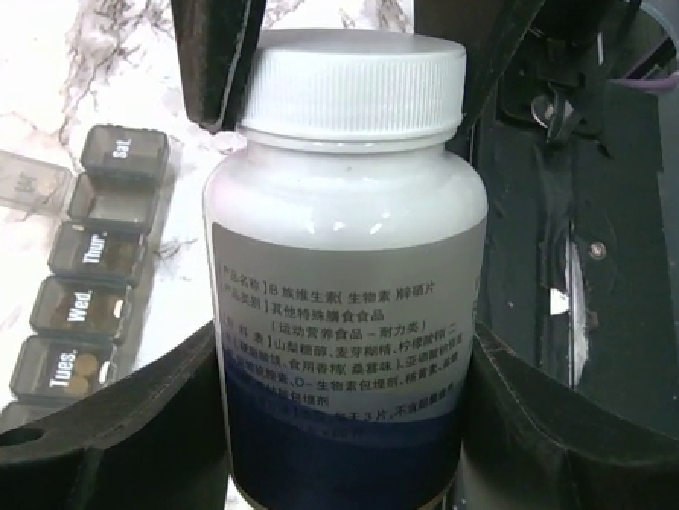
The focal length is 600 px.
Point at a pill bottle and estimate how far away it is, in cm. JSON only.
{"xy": [344, 219], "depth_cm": 8.6}
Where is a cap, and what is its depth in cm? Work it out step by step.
Position in the image: (347, 86)
Opposite edges: (248, 85), (463, 85)
Apparent size = 463 - 248 = 215 px
True size ≈ 3.2 cm
Depth = focal length * true size / apparent size = 600 * 3.2 / 215 = 8.9 cm
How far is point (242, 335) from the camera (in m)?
0.098
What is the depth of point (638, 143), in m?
0.394
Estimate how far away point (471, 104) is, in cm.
10.2
